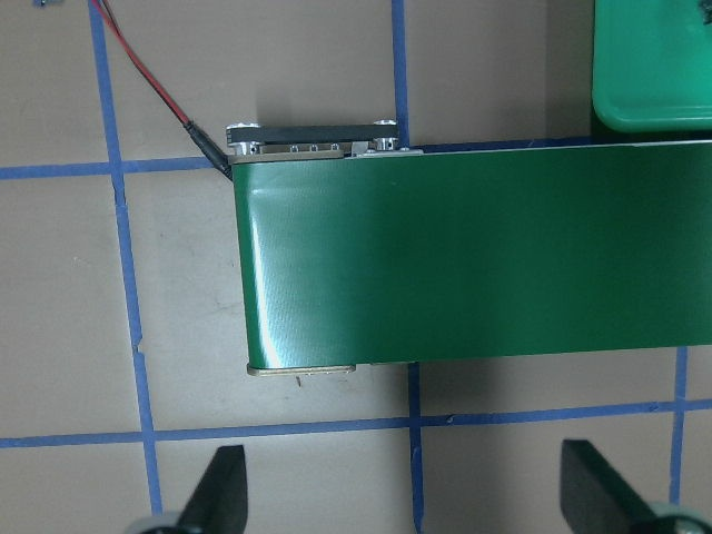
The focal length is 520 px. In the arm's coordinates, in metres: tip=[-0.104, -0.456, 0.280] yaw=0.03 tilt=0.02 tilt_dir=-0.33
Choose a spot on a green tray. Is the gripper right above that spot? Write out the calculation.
Green tray: pixel (653, 43)
Spot straight below the gripper: (372, 313)
Offset right in the picture ≈ 0.230 m
Offset up in the picture ≈ 0.201 m
Picture right, in the arm's axes = (cos(yaw), sin(yaw)) = (cos(0.03), sin(0.03)) = (1.000, 0.030)
Picture up, in the arm's axes = (-sin(yaw), cos(yaw)) = (-0.030, 1.000)
Move = offset right · picture right + offset up · picture up = 0.230 · (1.000, 0.030) + 0.201 · (-0.030, 1.000) = (0.224, 0.208) m
Target = tip + move = (-0.104, -0.456) + (0.224, 0.208) = (0.120, -0.248) m
Distance to move = √(0.224² + 0.208²) = 0.306 m
Lined up (within 0.02 m)? 0.306 ≥ 0.02, so no
